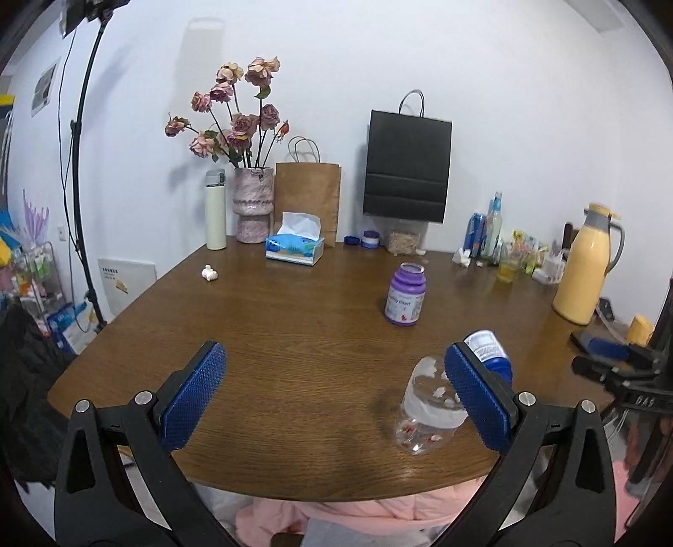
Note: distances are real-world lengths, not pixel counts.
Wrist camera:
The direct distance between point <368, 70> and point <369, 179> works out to 16 in.
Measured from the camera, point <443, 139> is 26 in away.
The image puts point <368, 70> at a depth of 27 in.
